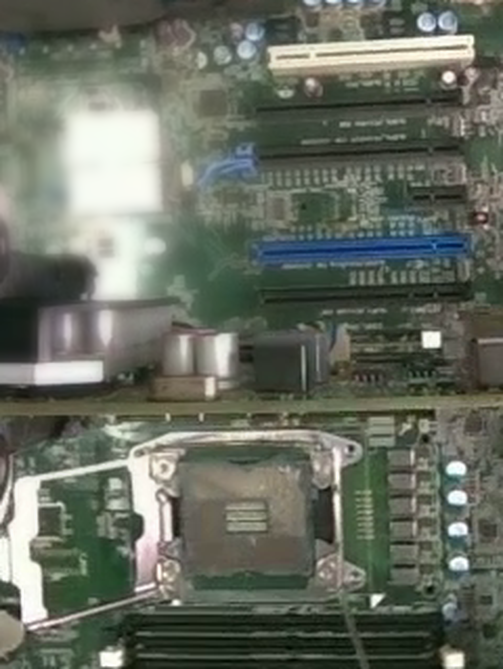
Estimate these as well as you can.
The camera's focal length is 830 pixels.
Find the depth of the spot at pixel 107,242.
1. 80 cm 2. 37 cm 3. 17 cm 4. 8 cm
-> 2
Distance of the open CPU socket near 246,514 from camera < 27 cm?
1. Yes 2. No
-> 2
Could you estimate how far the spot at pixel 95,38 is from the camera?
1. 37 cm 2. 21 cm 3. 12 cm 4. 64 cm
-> 1
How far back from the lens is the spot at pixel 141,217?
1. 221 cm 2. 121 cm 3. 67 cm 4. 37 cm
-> 4
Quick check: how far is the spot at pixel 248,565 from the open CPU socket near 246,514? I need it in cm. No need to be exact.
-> 2 cm
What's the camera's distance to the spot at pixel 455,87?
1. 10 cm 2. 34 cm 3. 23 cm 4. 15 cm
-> 2
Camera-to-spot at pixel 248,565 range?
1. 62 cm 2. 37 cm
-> 2
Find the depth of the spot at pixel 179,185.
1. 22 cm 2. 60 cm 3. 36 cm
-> 3
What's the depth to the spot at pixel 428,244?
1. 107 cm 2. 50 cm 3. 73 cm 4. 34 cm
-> 4
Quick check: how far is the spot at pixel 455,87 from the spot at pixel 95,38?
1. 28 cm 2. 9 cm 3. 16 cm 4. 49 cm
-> 3
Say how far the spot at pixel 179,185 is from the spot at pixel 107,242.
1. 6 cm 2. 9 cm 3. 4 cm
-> 3
